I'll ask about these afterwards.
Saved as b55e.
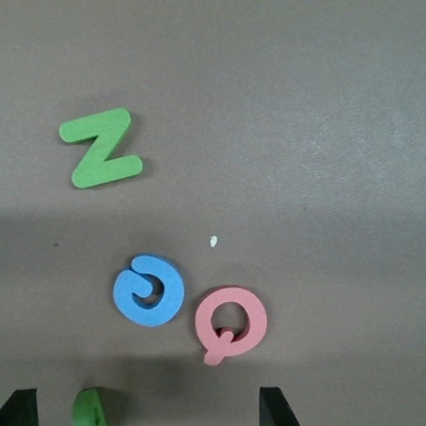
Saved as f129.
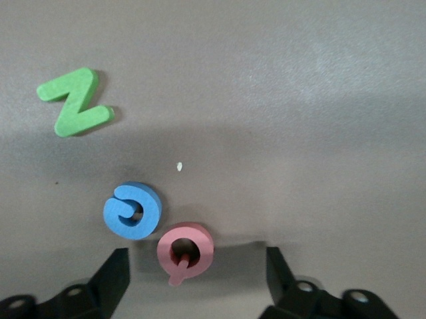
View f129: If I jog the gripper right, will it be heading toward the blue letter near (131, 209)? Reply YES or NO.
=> NO
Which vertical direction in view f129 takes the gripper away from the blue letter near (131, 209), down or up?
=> down
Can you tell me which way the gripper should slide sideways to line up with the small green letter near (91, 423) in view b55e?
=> left
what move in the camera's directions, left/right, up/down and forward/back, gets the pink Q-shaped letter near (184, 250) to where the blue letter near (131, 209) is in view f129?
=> left: 28mm; up: 27mm; back: 11mm
